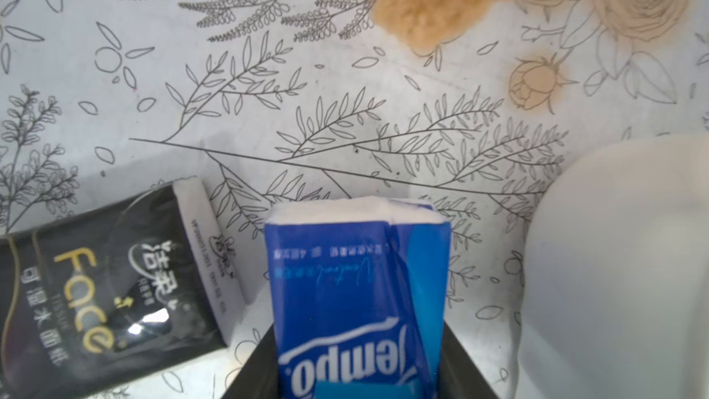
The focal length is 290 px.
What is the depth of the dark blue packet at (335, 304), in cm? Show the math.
Actual size ≈ 3.9 cm
Edge pixels: (273, 304), (444, 304)
Apparent size = 444 - 273 = 171 px
Depth = focal length * actual size / apparent size = 290 * 3.9 / 171 = 6.6 cm
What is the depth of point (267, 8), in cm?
9.9
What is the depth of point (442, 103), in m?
0.105
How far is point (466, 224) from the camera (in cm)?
10.8
